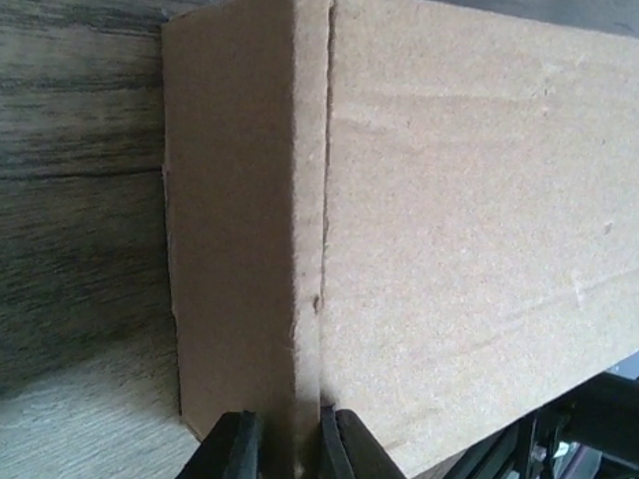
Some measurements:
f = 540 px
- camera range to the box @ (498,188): 0.115 m
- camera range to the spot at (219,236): 0.096 m
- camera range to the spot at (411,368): 0.107 m
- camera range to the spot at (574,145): 0.133 m
